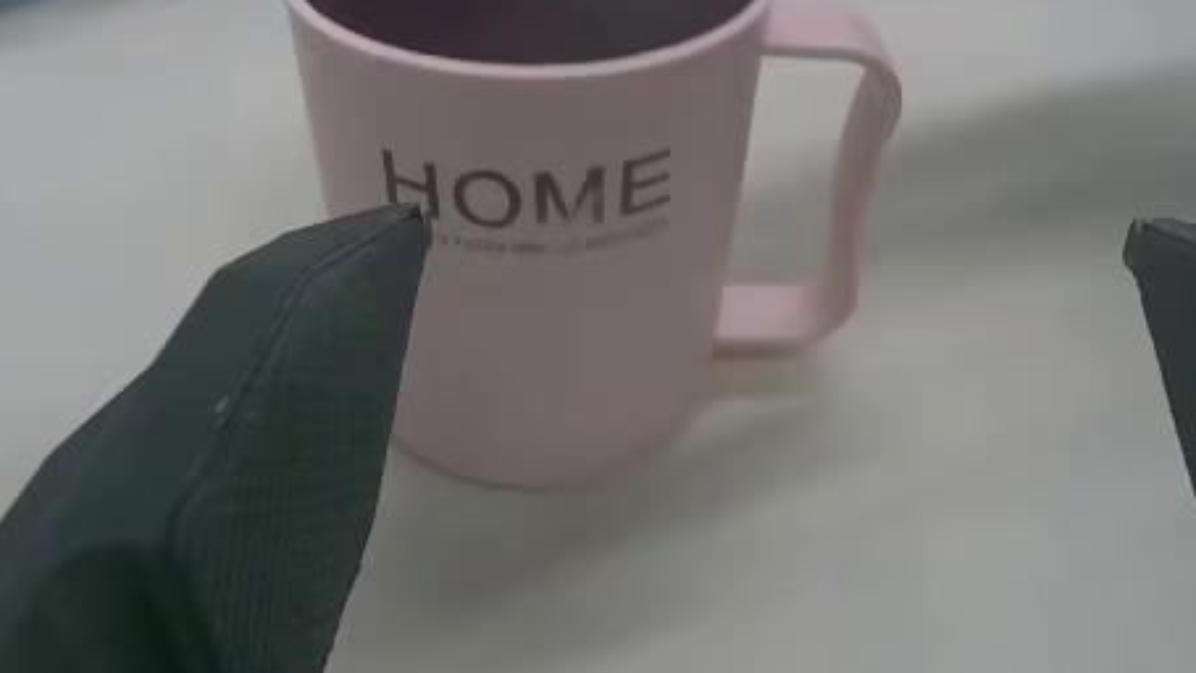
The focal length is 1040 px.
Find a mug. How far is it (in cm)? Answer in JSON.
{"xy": [521, 109], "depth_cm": 13.9}
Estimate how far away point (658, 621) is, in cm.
16.6
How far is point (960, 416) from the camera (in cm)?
20.5
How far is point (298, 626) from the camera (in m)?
0.068
